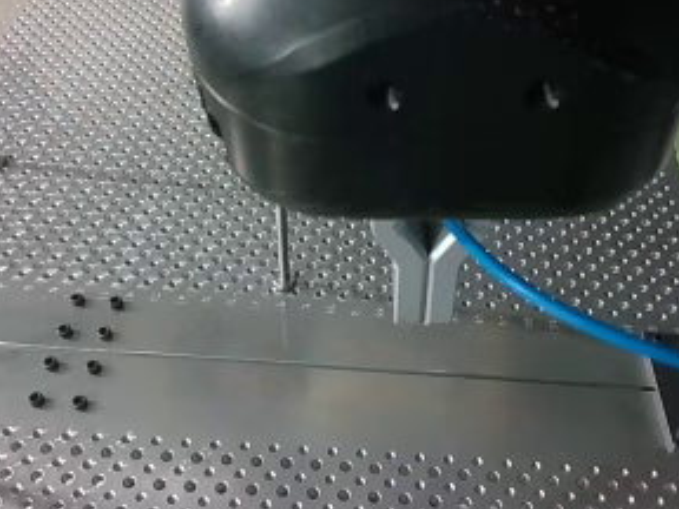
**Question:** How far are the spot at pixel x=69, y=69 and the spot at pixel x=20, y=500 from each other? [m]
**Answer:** Roughly 0.489 metres

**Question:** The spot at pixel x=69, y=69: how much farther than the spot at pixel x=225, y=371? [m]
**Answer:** Roughly 0.254 metres

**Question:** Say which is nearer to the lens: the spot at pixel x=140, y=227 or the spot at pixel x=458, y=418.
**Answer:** The spot at pixel x=458, y=418

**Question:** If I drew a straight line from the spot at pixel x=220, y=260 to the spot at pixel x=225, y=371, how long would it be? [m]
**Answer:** Roughly 0.112 metres

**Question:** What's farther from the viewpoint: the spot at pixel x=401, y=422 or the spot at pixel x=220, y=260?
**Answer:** The spot at pixel x=220, y=260

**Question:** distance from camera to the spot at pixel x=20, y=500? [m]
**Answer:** Roughly 0.465 metres

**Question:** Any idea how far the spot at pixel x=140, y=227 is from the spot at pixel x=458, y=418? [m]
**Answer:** Roughly 0.318 metres

